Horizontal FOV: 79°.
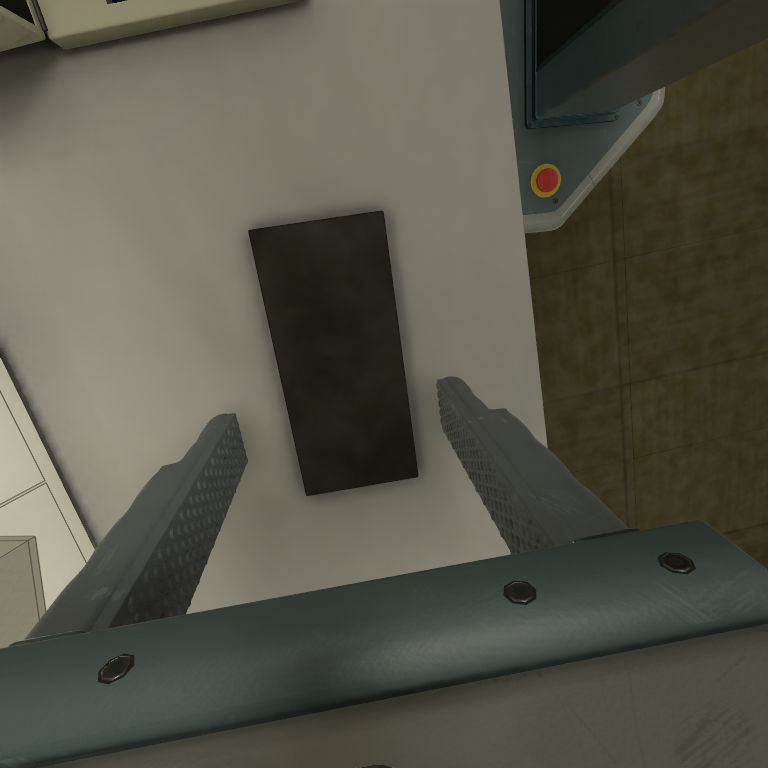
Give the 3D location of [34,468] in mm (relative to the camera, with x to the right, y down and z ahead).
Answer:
(-184, 45, 246)

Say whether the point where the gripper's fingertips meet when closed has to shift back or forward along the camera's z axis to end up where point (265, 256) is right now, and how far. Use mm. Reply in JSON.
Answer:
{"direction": "forward", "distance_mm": 22}

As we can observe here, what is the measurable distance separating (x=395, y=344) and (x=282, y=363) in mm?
61

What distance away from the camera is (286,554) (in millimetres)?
290

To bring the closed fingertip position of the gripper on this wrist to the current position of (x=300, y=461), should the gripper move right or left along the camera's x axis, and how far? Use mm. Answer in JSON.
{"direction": "left", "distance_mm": 28}

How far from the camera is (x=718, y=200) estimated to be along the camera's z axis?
100.7cm

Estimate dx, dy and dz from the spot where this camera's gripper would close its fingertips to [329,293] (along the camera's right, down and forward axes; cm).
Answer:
(-0.9, -6.2, 3.0)

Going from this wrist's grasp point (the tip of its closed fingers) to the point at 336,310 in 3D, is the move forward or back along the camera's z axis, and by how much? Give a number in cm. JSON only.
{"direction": "forward", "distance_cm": 3.3}

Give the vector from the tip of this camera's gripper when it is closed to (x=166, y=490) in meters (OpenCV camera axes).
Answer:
(-0.046, 0.015, -0.069)

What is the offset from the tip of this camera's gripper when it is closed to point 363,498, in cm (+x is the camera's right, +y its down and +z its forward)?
(0.6, 5.3, 7.6)

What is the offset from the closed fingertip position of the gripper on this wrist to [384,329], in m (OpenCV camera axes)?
(0.019, -0.045, 0.039)

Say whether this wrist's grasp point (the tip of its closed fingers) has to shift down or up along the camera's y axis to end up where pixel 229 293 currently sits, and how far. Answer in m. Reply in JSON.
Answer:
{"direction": "up", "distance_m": 0.063}

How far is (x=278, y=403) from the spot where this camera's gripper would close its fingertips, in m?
0.067

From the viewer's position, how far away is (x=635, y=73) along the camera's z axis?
19.67 inches

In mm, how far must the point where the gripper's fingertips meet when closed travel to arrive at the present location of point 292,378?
55

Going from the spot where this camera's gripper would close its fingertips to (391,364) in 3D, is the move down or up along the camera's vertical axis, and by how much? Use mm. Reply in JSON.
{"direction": "up", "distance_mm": 27}

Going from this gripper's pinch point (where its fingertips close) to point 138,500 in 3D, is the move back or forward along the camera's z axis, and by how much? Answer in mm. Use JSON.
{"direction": "back", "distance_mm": 71}

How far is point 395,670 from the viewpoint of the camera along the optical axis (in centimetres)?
5.9

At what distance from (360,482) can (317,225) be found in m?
0.143
